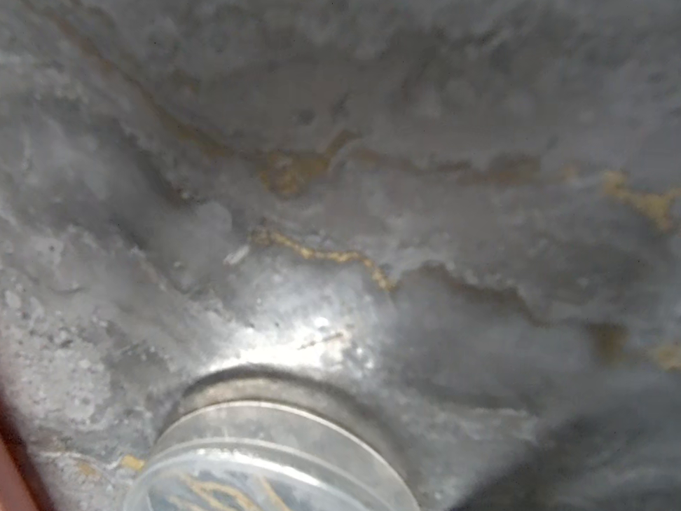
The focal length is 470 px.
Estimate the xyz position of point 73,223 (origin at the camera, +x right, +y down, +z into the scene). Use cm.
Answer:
(-4.6, -0.5, 7.4)

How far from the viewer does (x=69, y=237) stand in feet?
0.248

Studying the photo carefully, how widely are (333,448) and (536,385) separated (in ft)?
0.115

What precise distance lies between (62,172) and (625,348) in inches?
3.46

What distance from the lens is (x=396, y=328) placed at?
0.077 m

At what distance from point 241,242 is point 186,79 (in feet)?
0.077

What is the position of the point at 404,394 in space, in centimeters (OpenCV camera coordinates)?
(1.0, 2.2, 8.2)

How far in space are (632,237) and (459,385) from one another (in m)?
0.030

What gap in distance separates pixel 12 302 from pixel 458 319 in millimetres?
83

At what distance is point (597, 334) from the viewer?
7.4 cm

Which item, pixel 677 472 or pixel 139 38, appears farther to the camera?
pixel 677 472

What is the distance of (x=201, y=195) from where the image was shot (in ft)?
0.231

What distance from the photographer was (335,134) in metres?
0.065

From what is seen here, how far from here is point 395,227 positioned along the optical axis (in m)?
0.070

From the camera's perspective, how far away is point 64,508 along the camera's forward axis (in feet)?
0.361

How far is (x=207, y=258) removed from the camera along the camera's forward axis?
7.5cm

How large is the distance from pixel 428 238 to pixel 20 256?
0.071 m

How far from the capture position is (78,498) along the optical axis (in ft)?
0.351

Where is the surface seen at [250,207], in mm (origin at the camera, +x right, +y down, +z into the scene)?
(-14, -7, 71)
